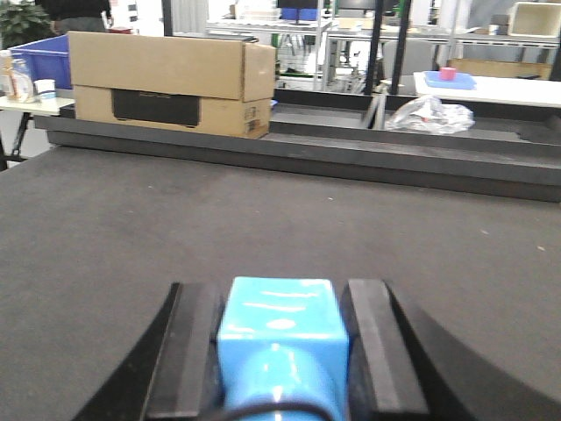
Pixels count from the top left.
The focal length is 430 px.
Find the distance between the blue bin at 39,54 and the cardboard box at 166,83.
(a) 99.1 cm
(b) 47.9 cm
a
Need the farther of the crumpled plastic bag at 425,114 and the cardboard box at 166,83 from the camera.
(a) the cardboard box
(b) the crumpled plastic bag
b
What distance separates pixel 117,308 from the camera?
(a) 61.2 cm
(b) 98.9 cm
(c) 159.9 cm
a
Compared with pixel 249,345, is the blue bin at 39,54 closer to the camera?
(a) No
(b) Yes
a
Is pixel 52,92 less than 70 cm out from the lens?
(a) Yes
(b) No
b
